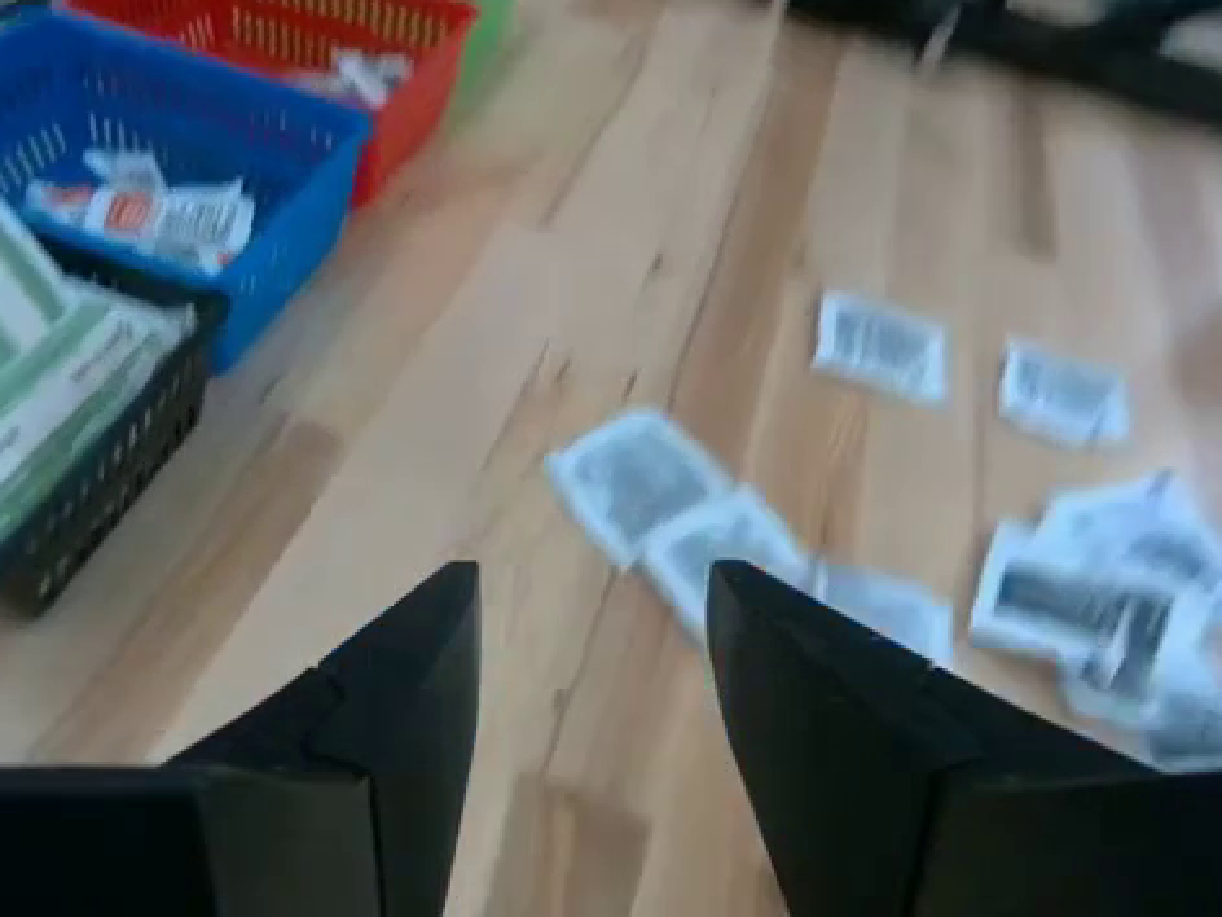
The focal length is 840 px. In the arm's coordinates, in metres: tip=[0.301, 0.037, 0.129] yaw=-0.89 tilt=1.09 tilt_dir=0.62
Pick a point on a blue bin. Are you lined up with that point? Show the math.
Blue bin: at (55, 86)
Spot straight below the gripper: (507, 900)
Gap right in the picture: about -0.199 m
Gap up in the picture: about 0.293 m
Picture right, in the arm's axes = (cos(yaw), sin(yaw)) = (cos(-0.89), sin(-0.89)) = (0.629, -0.777)
Picture up, in the arm's axes = (-sin(yaw), cos(yaw)) = (0.777, 0.629)
Move = gap right * picture right + gap up * picture up = -0.199 * (0.629, -0.777) + 0.293 * (0.777, 0.629) = (0.102, 0.339) m
Target = tip + move = (0.301, 0.037) + (0.102, 0.339) = (0.403, 0.376) m
Distance to move = sqrt(0.102^2 + 0.339^2) = 0.354 m
Lined up (within 0.02 m)? 0.354 >= 0.02, so no
